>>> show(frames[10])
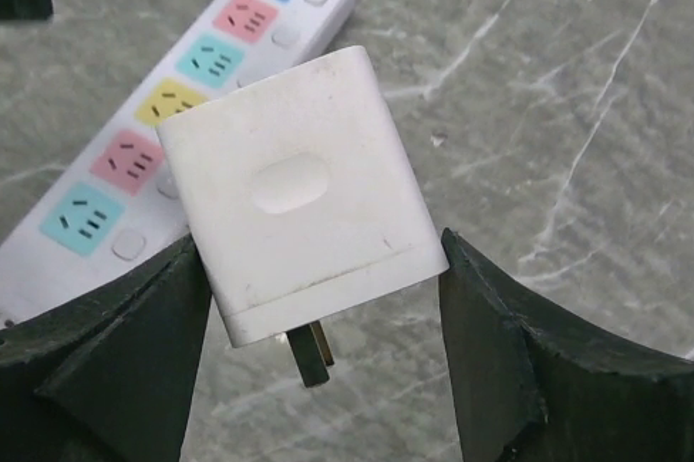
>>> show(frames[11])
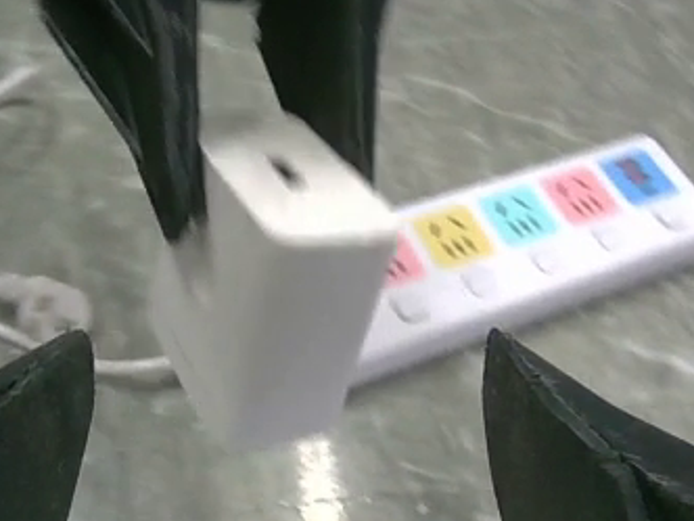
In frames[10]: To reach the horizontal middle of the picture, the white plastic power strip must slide right.
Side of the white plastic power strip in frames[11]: right.
